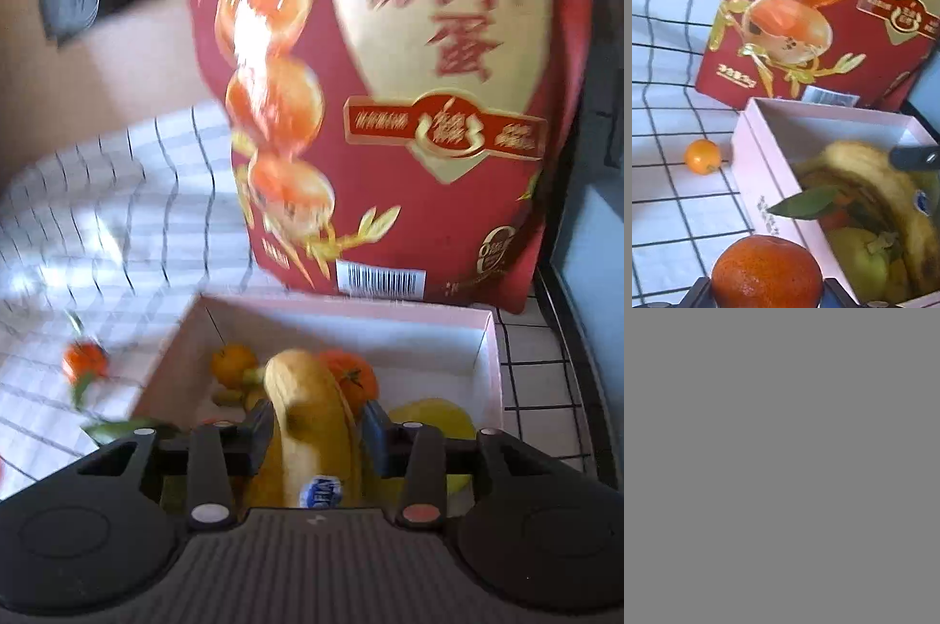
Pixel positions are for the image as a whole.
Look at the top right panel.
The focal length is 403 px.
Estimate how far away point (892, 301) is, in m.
0.253
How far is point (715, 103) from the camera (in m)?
0.420
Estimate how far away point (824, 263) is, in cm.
23.0
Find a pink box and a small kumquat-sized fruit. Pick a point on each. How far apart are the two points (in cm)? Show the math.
Pink box: pixel (758, 180), depth ~ 30.4 cm
Small kumquat-sized fruit: pixel (702, 156), depth ~ 32.2 cm
Difference across the image ~ 4.9 cm
Depth difference = 32.2 - 30.4 = 1.8 cm
Total distance = sqrt(difference across the image**2 + depth difference**2) = sqrt(4.9**2 + 1.8**2) = 5.2 cm
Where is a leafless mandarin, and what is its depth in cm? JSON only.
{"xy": [766, 284], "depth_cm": 12.7}
